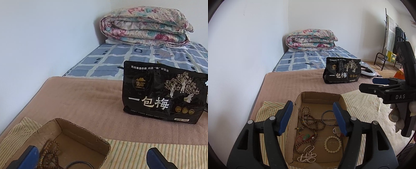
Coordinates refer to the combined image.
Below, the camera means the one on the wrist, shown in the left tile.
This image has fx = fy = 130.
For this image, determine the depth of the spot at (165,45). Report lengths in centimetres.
Approx. 93.2 cm
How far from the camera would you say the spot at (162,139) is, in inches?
Approx. 11.1 in
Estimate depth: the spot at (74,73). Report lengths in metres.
Approx. 0.684 m
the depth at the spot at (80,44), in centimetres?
Approx. 85.6 cm
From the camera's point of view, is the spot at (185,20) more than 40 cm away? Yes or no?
Yes
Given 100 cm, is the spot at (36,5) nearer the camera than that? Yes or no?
Yes
